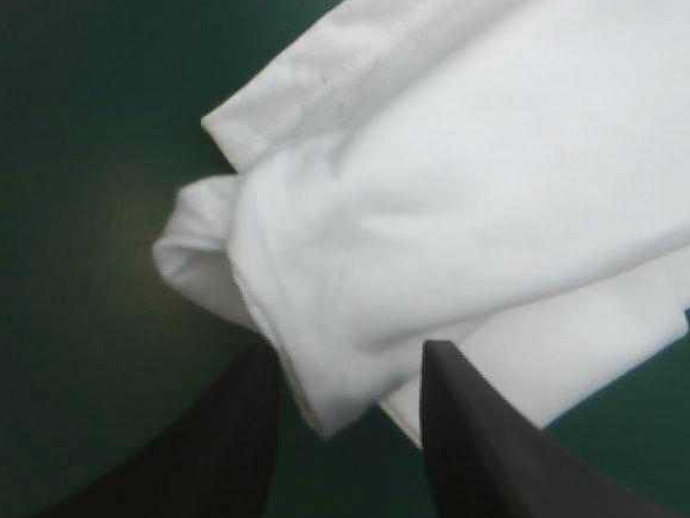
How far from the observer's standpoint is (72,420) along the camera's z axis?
0.654 ft

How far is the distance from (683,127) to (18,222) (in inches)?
7.53

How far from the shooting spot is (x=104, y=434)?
0.657 ft

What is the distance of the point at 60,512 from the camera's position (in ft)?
0.212

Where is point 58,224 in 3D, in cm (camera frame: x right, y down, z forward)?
(-8.7, -1.1, 17.9)

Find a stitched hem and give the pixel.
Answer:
(330, 86)

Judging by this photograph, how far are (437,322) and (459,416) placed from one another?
0.063 m

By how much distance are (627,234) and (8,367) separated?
0.191m

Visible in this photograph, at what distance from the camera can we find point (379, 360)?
15.4 centimetres

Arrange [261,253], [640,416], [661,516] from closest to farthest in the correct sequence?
[661,516] → [261,253] → [640,416]

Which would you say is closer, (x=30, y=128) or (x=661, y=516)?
(x=661, y=516)

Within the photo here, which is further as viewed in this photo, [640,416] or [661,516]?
[640,416]

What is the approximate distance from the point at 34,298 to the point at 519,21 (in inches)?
6.47

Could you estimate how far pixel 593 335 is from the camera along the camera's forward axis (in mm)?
173

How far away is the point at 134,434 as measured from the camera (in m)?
0.200

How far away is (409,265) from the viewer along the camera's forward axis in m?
0.146

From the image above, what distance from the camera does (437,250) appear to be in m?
0.147

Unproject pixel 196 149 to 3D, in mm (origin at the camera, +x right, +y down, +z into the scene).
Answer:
(-44, -32, 171)
